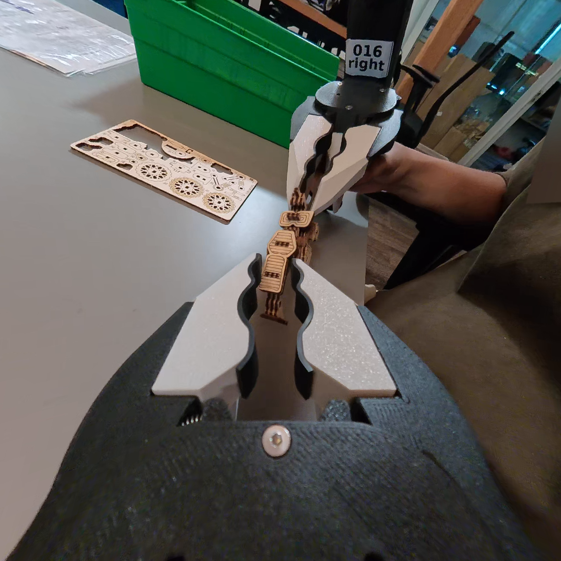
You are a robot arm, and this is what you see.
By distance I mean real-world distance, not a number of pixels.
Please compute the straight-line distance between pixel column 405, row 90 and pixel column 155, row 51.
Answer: Roughly 2.588 meters
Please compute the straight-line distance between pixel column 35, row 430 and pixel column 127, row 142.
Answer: Roughly 0.270 meters
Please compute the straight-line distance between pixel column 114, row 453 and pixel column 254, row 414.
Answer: Roughly 0.113 meters
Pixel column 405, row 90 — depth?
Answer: Roughly 2.087 meters
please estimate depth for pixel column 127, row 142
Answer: Roughly 0.258 meters
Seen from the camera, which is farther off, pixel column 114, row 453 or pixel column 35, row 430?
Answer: Pixel column 35, row 430
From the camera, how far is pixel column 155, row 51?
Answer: Roughly 0.311 meters
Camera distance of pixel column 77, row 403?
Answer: Roughly 0.126 meters
